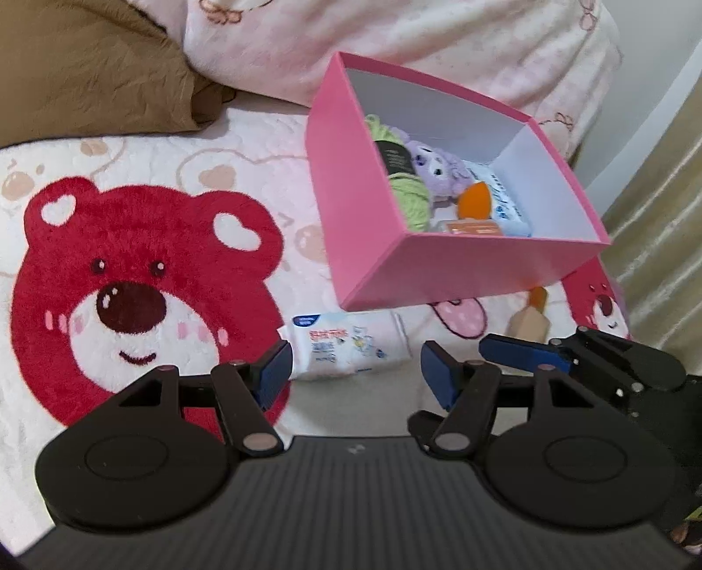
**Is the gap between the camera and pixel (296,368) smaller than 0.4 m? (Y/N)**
Y.

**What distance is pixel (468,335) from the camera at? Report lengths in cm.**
28

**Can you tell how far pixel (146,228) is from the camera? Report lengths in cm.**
22

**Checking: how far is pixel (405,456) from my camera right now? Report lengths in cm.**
6

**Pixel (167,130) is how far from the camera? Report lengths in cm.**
25

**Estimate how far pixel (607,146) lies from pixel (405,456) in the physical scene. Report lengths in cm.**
106

